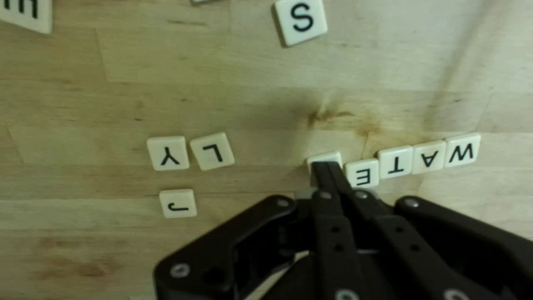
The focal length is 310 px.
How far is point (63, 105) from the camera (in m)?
0.144
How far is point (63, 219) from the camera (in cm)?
18.2
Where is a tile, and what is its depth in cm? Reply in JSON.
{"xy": [211, 149], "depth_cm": 15.9}
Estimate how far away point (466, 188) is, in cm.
19.5
